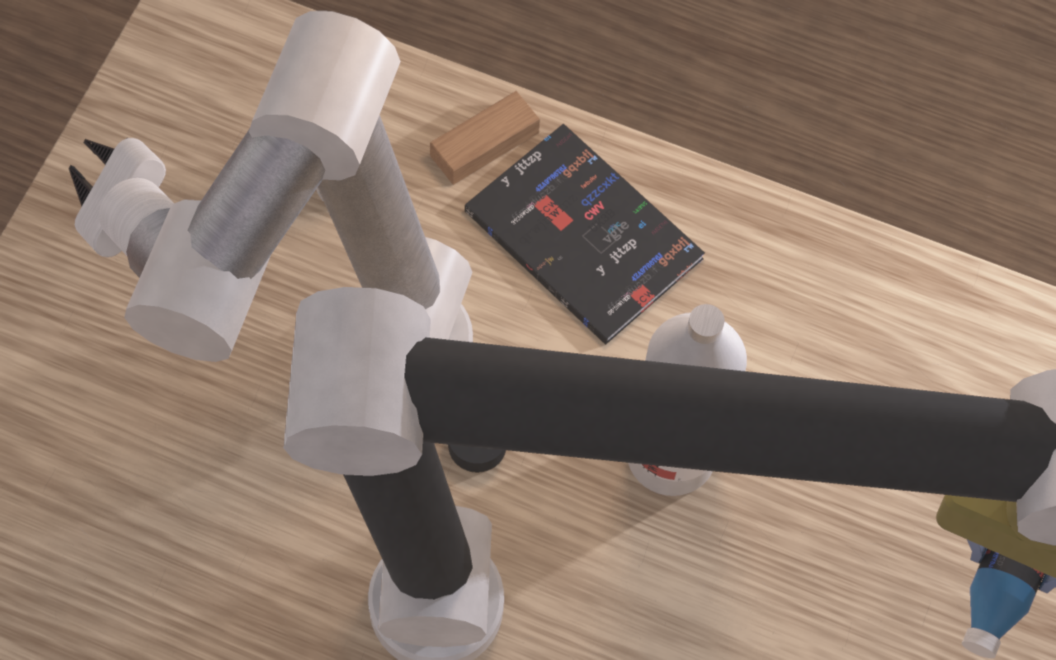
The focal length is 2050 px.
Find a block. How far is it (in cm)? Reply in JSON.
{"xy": [484, 137], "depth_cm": 211.6}
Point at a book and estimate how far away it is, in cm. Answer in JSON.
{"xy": [584, 233], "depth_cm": 209.2}
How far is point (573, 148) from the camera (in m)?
2.13
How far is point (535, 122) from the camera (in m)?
2.13
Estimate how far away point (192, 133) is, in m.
2.14
